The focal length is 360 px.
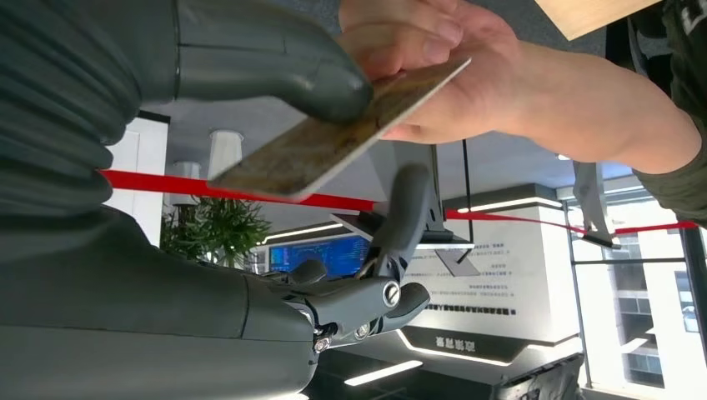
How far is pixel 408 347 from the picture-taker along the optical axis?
20.225 feet

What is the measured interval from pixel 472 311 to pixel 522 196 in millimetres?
1897

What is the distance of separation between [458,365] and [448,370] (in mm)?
198

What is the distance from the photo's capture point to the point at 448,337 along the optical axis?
224.78 inches

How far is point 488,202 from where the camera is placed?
563.6 cm

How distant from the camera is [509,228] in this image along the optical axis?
5.267 meters

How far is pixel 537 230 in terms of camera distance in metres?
5.013

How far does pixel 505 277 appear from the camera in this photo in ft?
17.068

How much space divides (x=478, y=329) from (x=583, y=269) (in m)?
1.809

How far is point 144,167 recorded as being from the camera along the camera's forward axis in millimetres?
2411

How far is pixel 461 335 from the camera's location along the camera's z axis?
5.567 m

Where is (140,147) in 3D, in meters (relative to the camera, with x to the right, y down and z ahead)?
(-1.431, -0.380, 2.402)

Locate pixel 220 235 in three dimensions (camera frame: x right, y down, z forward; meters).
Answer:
(-0.977, 0.230, 2.648)

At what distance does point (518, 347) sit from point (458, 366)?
3.356 feet

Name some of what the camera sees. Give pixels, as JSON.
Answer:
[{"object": "worn beige ID card", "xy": [333, 137]}]
